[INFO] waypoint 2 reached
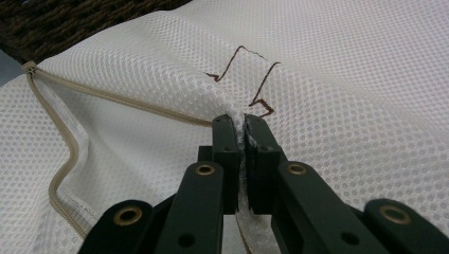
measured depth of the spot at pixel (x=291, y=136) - 131 mm.
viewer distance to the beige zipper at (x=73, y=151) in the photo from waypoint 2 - 154 mm.
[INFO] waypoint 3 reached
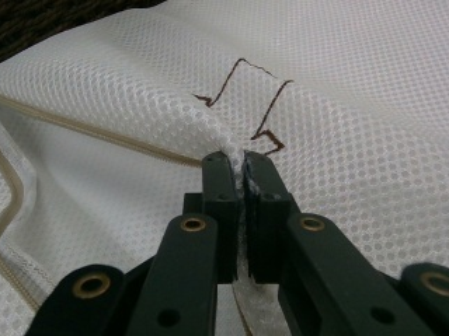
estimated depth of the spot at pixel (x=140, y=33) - 208 mm.
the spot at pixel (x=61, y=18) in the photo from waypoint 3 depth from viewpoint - 204 mm.
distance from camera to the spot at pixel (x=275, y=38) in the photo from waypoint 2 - 208 mm.
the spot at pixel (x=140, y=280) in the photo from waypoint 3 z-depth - 64 mm.
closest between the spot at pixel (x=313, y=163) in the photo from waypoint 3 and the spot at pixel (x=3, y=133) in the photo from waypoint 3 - The spot at pixel (x=313, y=163) in the photo from waypoint 3.
